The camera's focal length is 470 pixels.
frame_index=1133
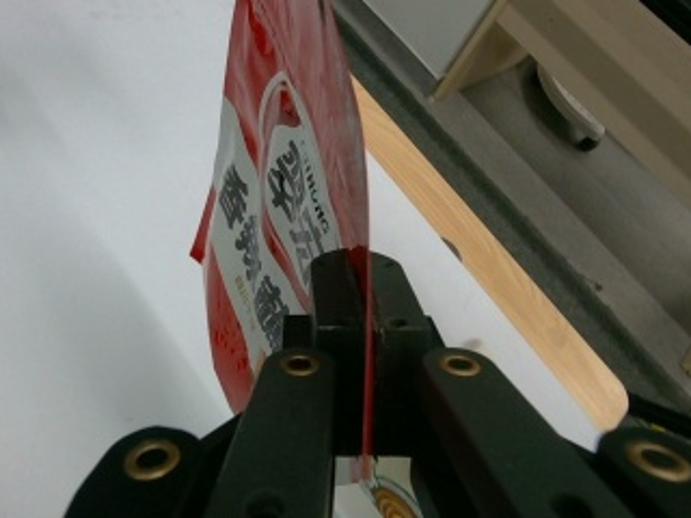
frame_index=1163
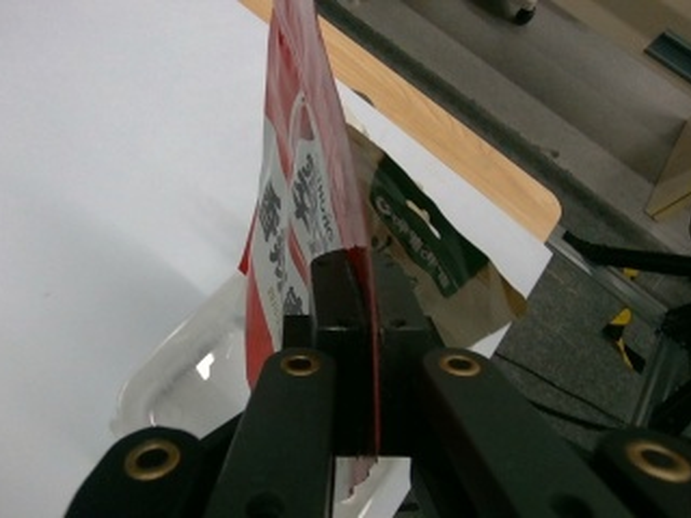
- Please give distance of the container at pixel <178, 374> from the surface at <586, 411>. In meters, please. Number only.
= 1.11
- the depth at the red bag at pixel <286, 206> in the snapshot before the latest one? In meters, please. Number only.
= 0.14
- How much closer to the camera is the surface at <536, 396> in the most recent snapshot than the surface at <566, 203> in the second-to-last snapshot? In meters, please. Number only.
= 0.51
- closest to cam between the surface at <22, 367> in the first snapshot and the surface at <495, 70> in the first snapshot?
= surface at <22, 367> in the first snapshot
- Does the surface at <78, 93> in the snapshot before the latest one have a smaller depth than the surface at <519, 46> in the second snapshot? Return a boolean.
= true
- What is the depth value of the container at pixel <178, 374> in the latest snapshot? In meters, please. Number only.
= 0.32
